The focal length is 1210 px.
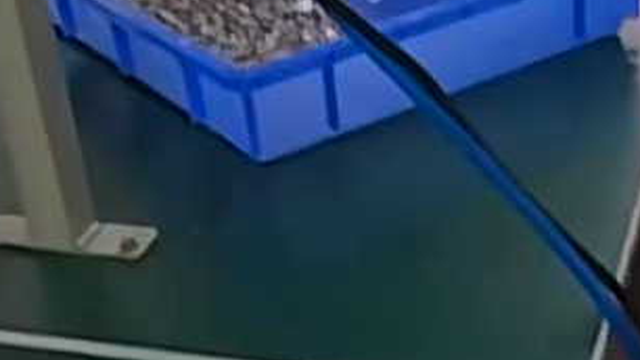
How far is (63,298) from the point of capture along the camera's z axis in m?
0.736

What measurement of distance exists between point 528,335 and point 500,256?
60 mm

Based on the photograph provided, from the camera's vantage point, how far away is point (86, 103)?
3.382 ft

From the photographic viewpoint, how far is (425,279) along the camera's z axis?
0.855 metres

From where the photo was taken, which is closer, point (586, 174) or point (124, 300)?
point (124, 300)

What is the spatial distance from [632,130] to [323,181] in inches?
10.36

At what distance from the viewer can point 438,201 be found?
2.816 ft

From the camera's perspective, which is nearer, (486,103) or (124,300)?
(124,300)

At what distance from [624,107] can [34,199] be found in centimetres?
47.0

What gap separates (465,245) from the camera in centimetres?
85.7

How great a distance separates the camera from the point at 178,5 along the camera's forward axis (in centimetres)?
108.0

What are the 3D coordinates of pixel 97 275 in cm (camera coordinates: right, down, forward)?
(-13.9, 5.9, 76.7)

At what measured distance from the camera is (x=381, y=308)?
0.847m

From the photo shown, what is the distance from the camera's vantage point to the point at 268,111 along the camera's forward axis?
0.793 metres

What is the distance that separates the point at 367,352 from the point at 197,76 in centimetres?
22.5

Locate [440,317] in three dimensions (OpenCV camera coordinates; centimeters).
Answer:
(8.5, 9.7, 85.5)

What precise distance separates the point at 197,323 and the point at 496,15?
300 mm

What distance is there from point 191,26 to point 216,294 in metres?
0.311

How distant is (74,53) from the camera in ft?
3.460

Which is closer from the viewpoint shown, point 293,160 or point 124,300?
point 124,300

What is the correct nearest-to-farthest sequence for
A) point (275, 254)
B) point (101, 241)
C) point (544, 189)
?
1. point (101, 241)
2. point (275, 254)
3. point (544, 189)

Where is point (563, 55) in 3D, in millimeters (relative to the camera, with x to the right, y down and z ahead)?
(190, -97, 931)

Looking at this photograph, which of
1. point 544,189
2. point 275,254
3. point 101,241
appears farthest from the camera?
point 544,189
